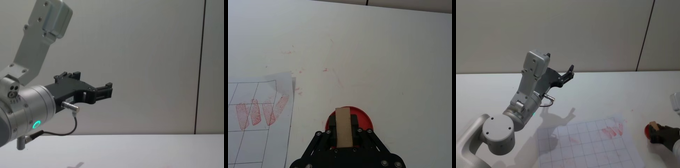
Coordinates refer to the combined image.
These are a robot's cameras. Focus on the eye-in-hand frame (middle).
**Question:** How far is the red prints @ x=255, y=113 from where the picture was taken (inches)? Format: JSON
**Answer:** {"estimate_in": 8.2}

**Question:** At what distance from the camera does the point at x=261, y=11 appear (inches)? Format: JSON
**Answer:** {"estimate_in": 12.1}

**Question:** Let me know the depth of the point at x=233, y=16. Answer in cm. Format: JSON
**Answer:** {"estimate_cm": 29.5}

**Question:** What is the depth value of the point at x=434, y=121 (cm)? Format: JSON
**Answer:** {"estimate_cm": 20.6}

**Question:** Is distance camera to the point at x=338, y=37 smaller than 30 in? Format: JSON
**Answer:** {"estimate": true}

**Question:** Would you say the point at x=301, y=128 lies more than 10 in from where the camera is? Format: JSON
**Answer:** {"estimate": false}

